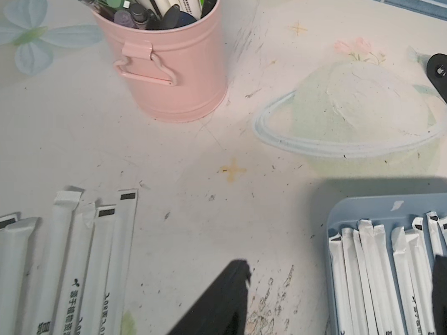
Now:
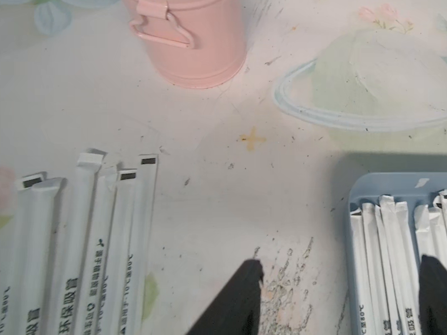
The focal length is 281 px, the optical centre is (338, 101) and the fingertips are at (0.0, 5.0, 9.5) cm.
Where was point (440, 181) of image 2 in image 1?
[414, 203]
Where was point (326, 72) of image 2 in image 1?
[305, 102]
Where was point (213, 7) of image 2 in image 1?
[195, 47]
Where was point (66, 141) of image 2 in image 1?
[44, 180]
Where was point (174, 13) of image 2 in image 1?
[158, 53]
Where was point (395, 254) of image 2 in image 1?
[374, 277]
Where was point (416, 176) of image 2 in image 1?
[392, 199]
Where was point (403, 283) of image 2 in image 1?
[383, 306]
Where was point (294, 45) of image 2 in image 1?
[274, 78]
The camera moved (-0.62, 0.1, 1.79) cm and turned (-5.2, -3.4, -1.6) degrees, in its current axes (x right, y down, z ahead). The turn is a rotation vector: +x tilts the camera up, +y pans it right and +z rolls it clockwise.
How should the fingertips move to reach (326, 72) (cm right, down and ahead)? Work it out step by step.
Same point in image 1: (305, 102)
Lens distortion: small
Corrected for the turn = (305, 102) rotated by (5.2, 3.4, 1.6) degrees = (322, 76)
Parallax in x = 322 − 326 = -4 px, too small to triangulate
Estimated depth ≈ 32.6 cm
Right of the camera ≈ -1.4 cm
Down from the camera ≈ -3.2 cm
Offset = (right, down, depth) − fingertips = (-1.4, -3.2, 32.6) − (0.0, 5.0, 9.5) = (-1.4, -8.2, 23.1) cm
Between the fingers? no
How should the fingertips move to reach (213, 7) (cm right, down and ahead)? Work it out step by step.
Same point in image 1: (195, 47)
Lens distortion: small, but non-square pixels can throw off triangulation
Estimated depth ≈ 21.5 cm
Right of the camera ≈ -9.6 cm
Down from the camera ≈ -6.8 cm
Offset = (right, down, depth) − fingertips = (-9.6, -6.8, 21.5) − (0.0, 5.0, 9.5) = (-9.6, -11.8, 12.0) cm
Between the fingers? no
